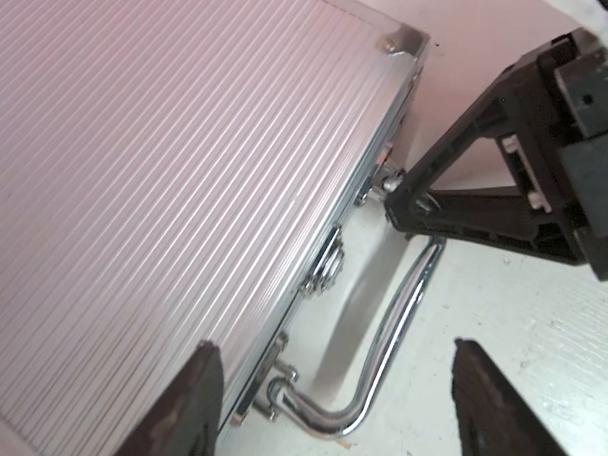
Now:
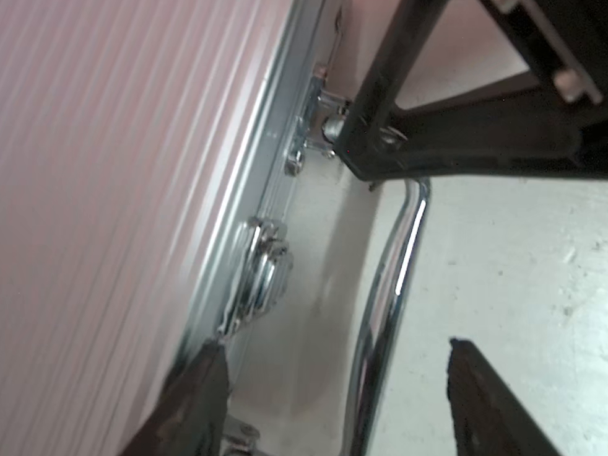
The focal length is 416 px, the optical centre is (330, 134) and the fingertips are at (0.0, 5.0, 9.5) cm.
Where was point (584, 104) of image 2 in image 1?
[541, 211]
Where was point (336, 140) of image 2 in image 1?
[388, 196]
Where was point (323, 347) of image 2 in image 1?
[343, 341]
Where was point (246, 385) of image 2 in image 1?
[294, 342]
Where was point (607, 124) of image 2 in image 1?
[552, 226]
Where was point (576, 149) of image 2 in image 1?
[535, 236]
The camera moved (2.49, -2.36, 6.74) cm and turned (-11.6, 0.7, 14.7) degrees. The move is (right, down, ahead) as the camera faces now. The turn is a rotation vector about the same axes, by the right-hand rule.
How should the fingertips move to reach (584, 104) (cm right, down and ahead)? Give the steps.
Match in image 1: (541, 211)
Lens distortion: small, but non-square pixels can throw off triangulation
Estimated depth ≈ 7.5 cm
Right of the camera = (x − centre x) × depth / focal length = (584 − 330) × 7.5 / 416 = 4.6 cm
Down from the camera = (y − centre y) × depth / focal length = (104 − 134) × 7.5 / 416 = -0.5 cm
From the fingertips = (right, down, depth) − fingertips = (4.6, -0.5, 7.5) − (0.0, 5.0, 9.5) = (4.6, -5.5, -2.0) cm
If I closed now, would that point be between the fingertips? no
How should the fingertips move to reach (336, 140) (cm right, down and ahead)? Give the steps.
Match in image 1: (388, 196)
Lens distortion: small
With the camera's turn undone = (388, 196) rotated by (11.6, -0.7, -14.7) degrees = (386, 96)
Parallax in x = 386 − 336 = 50 px
Pixels from centre = 386 − 330 = 56 px
Depth = (focal length × move right − pixels from centre × move ahead) / parallax = (416 × 2.49 − 56 × 6.74) / 50 = (1035.84 − 377.44) / 50 = 658.4 / 50 = 13.2 cm
Right of the camera = (x − centre x) × depth / focal length = (336 − 330) × 13.2 / 416 = 0.2 cm
Down from the camera = (y − centre y) × depth / focal length = (140 − 134) × 13.2 / 416 = 0.2 cm
From the fingertips = (right, down, depth) − fingertips = (0.2, 0.2, 13.2) − (0.0, 5.0, 9.5) = (0.2, -4.8, 3.7) cm
If I closed now, would that point be between the fingertips? no
